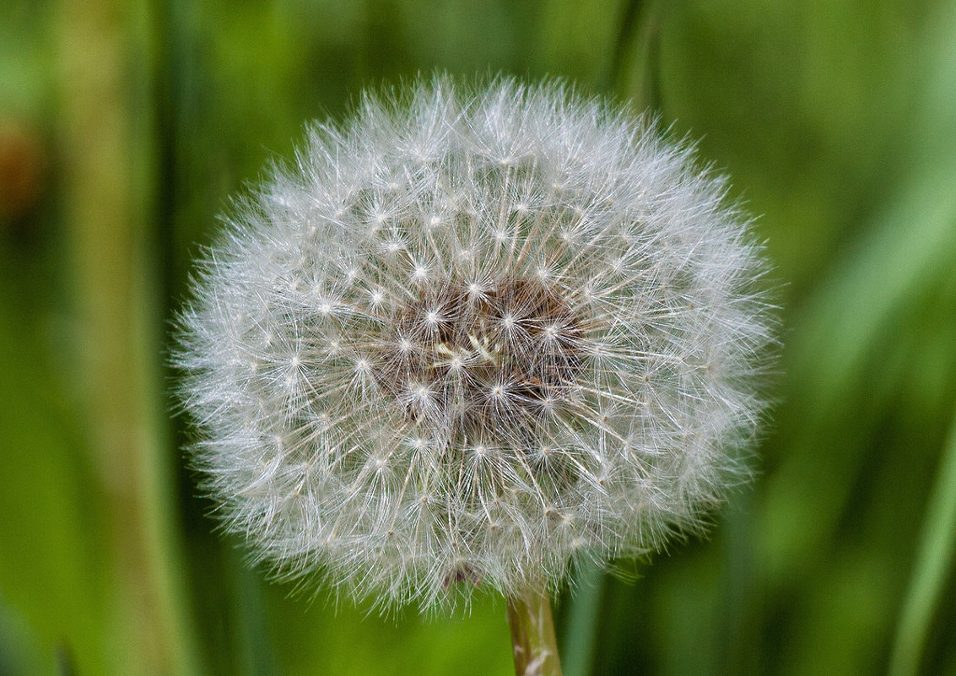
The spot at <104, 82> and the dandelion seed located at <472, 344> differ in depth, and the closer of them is the dandelion seed located at <472, 344>.
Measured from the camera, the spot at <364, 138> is 8.2 centimetres away.
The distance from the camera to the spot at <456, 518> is 7.5 centimetres.
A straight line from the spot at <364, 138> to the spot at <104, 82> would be 3.3 centimetres long.
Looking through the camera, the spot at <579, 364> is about 7.5 centimetres away.
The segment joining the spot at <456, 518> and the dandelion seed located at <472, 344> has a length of 1.4 centimetres.
